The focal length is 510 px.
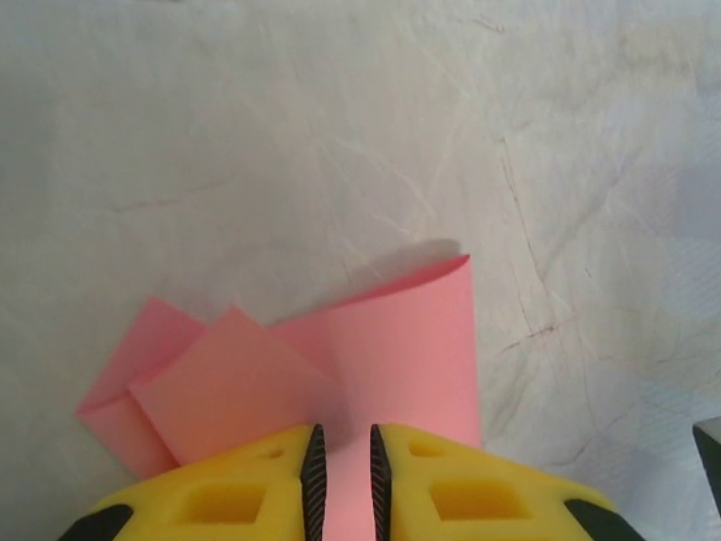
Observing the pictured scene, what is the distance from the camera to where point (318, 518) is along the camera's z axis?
90 mm

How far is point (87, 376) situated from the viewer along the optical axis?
67mm

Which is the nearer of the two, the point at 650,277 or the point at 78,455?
the point at 78,455

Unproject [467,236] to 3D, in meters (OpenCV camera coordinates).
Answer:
(0.024, -0.008, 0.115)

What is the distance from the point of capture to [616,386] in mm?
183

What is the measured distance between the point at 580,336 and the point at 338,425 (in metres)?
0.094

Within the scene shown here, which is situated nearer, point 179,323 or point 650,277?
point 179,323

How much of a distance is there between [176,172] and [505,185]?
7.9cm

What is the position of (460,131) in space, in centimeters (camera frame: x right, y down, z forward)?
(2.1, -2.9, 10.8)

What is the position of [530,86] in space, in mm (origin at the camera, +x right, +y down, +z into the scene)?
(41, -44, 122)

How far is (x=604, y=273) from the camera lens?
16.3 cm

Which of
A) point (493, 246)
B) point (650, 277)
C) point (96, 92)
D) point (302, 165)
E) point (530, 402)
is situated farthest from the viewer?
point (650, 277)

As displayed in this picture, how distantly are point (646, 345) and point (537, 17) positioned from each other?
0.133m

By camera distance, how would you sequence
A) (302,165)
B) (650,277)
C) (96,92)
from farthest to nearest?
1. (650,277)
2. (302,165)
3. (96,92)

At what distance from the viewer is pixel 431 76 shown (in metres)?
0.100

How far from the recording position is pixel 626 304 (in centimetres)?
17.7

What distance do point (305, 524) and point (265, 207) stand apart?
50mm

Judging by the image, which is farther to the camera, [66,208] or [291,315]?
[291,315]

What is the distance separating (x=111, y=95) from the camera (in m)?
0.064

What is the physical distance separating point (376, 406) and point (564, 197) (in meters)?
0.079

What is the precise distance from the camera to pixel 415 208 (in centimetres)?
10.3

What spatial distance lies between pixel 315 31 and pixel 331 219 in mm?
31

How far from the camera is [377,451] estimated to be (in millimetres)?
85
